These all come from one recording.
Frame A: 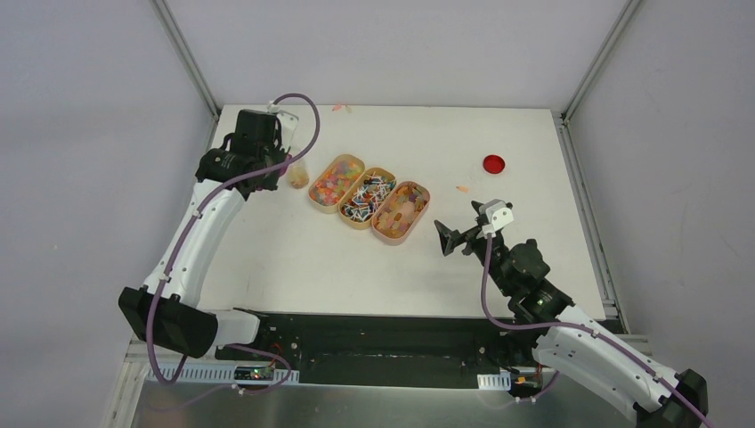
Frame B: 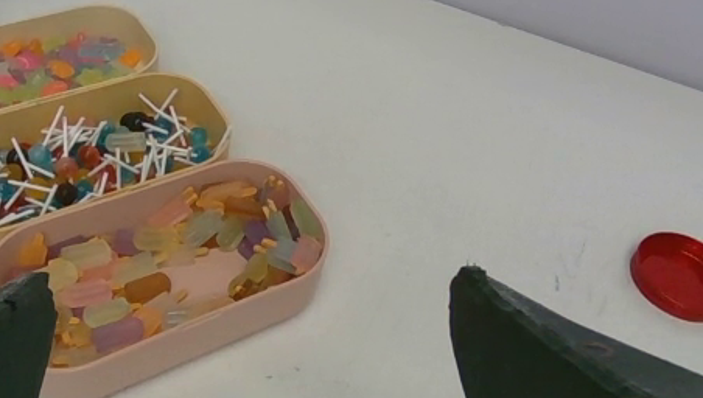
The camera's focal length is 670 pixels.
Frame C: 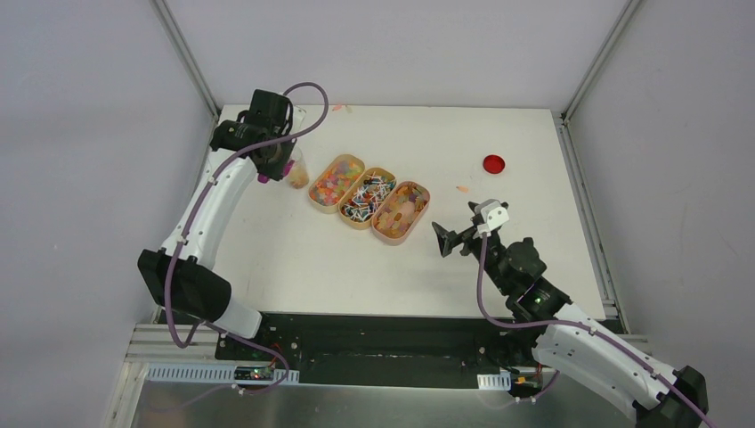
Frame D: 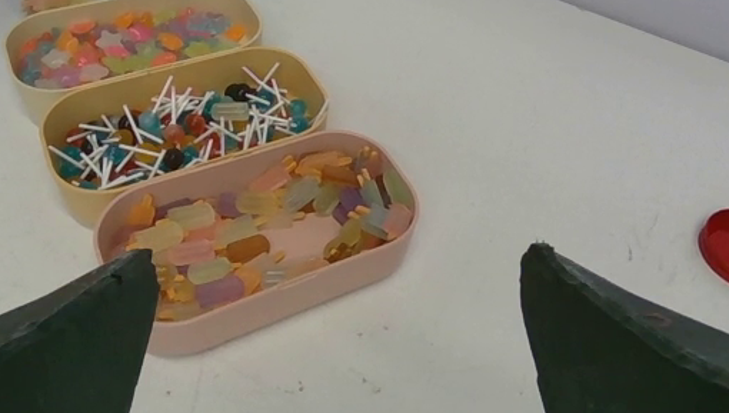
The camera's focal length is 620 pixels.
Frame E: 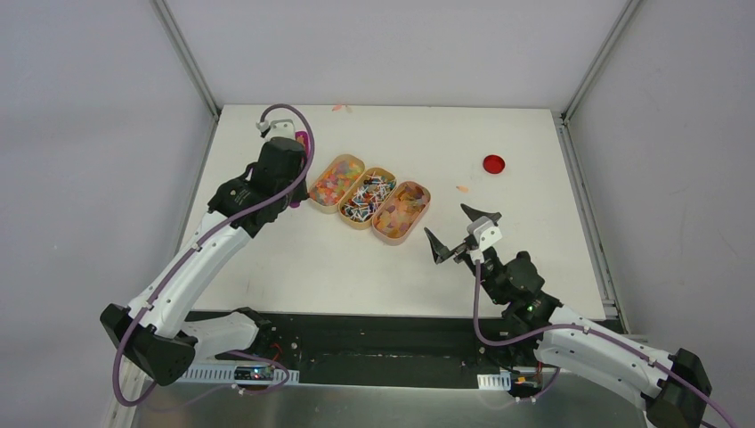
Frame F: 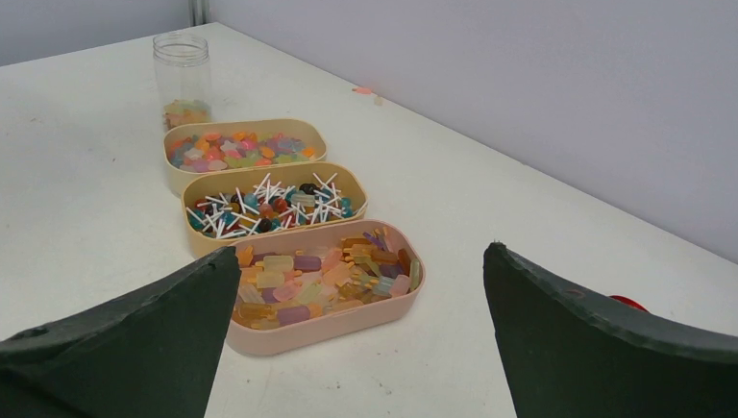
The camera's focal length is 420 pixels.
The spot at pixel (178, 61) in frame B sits 0.55 m from the camera.
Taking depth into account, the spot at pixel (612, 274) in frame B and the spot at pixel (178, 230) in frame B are 0.29 m apart.
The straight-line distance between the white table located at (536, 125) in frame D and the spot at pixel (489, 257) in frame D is 0.15 m.
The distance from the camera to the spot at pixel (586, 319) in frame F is 0.08 m.
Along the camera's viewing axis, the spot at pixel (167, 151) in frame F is 0.47 m out.
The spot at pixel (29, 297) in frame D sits 0.36 m from the camera.
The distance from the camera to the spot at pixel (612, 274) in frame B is 0.47 m.
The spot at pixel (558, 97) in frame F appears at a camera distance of 0.60 m.
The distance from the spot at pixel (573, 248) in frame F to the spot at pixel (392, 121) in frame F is 0.34 m.
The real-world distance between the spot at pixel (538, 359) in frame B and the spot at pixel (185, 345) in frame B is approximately 0.27 m.
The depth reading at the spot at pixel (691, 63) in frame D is 0.58 m.
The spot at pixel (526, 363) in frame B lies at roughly 0.11 m from the camera.
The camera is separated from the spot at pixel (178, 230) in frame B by 0.41 m.
